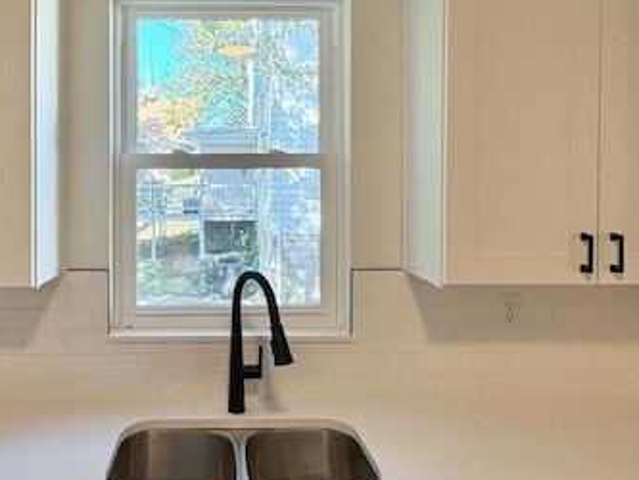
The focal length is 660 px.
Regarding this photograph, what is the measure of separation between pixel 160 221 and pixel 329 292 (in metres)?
0.60

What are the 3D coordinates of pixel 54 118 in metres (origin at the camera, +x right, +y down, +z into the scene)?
(-0.76, -0.35, 1.80)

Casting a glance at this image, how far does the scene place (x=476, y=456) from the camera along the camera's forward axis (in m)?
1.70

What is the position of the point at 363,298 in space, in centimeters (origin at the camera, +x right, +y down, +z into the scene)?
(13, 18, 209)

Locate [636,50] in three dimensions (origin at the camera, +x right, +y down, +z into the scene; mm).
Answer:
(801, -488, 1768)

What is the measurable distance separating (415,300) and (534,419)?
459 millimetres

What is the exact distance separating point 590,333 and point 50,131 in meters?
1.74

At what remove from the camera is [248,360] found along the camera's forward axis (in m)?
2.04

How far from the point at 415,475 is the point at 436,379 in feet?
1.93

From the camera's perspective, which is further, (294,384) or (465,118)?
(294,384)

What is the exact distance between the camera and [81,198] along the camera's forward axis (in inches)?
76.7

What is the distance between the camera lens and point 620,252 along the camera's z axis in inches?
70.5

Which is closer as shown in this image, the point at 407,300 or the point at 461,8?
the point at 461,8

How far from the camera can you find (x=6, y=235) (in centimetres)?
161

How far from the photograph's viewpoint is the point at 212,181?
6.96 ft

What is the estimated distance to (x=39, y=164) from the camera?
1.66 meters

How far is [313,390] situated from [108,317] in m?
0.67

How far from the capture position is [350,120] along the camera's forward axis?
6.71 ft

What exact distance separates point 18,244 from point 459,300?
4.29ft

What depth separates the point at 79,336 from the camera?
197cm
